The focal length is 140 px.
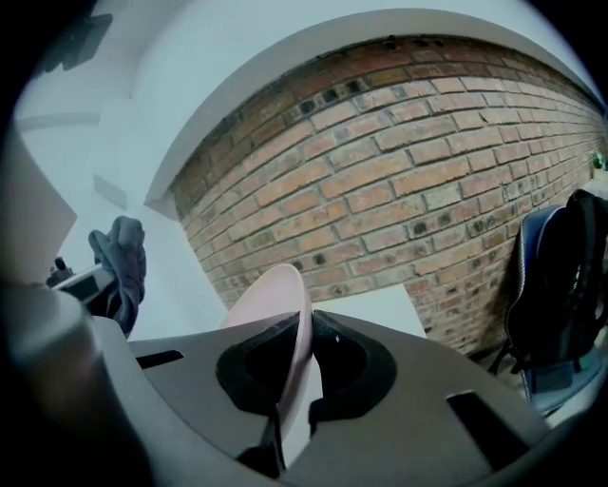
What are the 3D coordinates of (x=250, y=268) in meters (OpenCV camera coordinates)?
(-0.216, 0.098, 0.513)

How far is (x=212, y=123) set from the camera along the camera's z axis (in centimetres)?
30.9

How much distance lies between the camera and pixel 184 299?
0.51 meters

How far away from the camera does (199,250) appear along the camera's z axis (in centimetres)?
58.6

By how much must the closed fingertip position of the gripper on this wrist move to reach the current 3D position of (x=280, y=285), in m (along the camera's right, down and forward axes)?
(-0.024, -0.003, 0.054)

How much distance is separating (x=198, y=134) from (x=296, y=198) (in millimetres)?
382

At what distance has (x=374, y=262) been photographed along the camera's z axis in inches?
14.82

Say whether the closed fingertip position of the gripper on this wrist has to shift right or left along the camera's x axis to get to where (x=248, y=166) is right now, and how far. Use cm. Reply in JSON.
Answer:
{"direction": "left", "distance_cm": 17.6}

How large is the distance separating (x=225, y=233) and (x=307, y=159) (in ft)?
1.28

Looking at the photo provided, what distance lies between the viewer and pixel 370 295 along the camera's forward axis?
0.39 m

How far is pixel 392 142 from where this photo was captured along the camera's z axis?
0.897 feet

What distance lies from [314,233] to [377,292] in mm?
254

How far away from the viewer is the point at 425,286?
0.35 m

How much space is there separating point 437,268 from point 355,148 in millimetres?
395

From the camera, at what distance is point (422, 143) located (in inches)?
9.89

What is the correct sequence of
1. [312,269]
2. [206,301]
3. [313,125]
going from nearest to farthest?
[313,125], [312,269], [206,301]

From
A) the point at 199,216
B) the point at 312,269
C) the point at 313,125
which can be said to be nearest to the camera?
the point at 313,125

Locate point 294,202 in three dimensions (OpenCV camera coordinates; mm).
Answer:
(-36, -112, 390)

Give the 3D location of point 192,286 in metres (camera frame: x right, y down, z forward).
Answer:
(-0.548, 0.209, 0.560)

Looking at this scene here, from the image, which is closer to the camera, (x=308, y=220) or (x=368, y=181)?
(x=368, y=181)

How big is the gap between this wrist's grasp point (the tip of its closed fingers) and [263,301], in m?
0.09

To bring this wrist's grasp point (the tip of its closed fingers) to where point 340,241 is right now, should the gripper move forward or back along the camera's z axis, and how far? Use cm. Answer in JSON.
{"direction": "forward", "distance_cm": 28.2}

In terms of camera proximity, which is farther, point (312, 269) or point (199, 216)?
point (199, 216)

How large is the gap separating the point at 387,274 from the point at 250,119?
2.028 ft

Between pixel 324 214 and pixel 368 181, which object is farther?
pixel 324 214

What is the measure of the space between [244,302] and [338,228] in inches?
11.17

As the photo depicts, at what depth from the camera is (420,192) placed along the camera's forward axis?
29.0 centimetres
